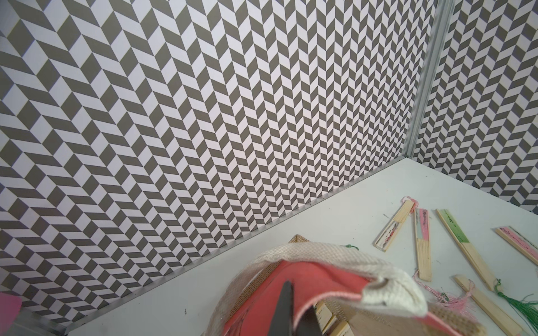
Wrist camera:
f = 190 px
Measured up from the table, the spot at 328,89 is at 12.5 inches.
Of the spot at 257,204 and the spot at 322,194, the spot at 322,194 is lower.
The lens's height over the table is 17.0 inches.
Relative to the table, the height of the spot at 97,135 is 13.7 inches.
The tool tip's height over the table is 13.2 inches.
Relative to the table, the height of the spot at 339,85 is 12.6 inches.
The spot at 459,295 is 0.0 inches above the table.
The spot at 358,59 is 14.4 inches above the table.
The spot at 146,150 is 11.9 inches above the table.
